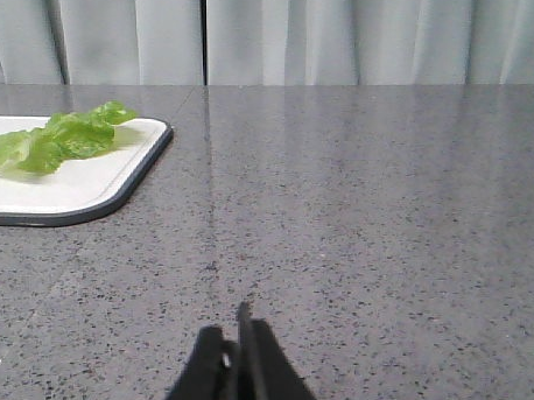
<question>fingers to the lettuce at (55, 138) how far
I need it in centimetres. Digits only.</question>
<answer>42</answer>
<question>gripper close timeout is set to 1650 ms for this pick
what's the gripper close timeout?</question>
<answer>1650 ms</answer>
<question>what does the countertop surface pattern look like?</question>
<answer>It has a fine, grainy speckle all over.</answer>
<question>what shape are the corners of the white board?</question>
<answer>The corners are rounded.</answer>
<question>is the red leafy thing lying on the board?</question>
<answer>It's green, not red.</answer>
